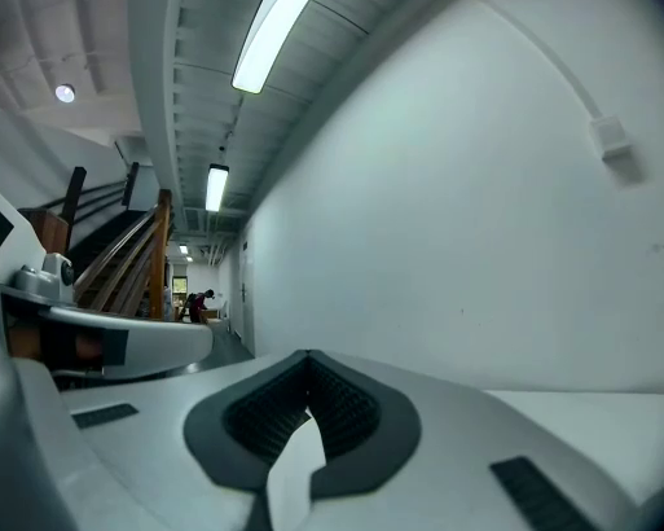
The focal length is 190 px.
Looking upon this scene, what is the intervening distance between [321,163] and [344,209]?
0.450 meters

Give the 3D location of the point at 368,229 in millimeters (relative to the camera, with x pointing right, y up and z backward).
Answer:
(166, 160, -869)

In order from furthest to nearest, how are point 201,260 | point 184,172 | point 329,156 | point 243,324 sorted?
point 201,260, point 243,324, point 184,172, point 329,156

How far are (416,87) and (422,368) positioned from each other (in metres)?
1.099

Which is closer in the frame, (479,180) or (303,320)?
(479,180)

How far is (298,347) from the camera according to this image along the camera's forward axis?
1382mm

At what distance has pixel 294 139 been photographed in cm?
158.8

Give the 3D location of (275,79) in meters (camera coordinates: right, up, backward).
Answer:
(-0.404, 1.448, -1.083)

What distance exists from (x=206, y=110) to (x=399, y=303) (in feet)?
6.805

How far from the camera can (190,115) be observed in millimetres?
1175

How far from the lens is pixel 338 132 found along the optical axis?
3.455ft

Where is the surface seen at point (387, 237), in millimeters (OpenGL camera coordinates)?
(229, 111, -781)

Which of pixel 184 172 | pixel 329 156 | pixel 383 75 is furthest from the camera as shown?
pixel 184 172

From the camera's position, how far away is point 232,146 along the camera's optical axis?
1.712 m

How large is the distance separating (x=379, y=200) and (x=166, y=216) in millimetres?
2439

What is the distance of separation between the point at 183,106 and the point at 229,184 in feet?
4.517

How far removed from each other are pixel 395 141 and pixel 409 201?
288mm

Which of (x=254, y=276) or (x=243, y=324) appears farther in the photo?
(x=243, y=324)

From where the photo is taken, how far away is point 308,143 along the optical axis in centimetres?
136.5

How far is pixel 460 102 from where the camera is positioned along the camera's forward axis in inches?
19.10

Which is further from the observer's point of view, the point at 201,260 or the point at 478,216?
the point at 201,260

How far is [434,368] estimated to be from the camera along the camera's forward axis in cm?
59.3

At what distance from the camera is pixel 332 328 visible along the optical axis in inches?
41.99
